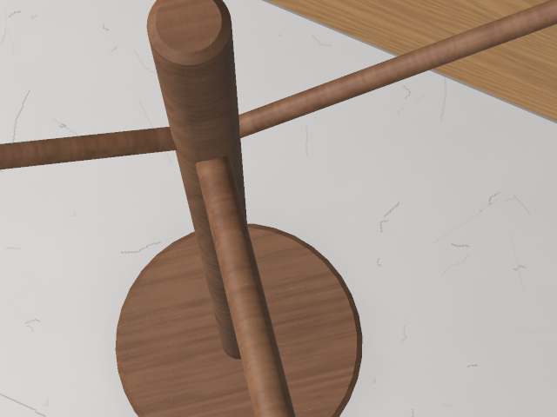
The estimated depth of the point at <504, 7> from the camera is 1626 millimetres.
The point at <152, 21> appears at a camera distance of 290 millimetres.
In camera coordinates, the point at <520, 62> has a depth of 1610 millimetres.
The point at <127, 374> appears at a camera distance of 711 millimetres.
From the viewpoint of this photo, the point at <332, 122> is 758 millimetres away.
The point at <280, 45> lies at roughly 769 millimetres from the camera.
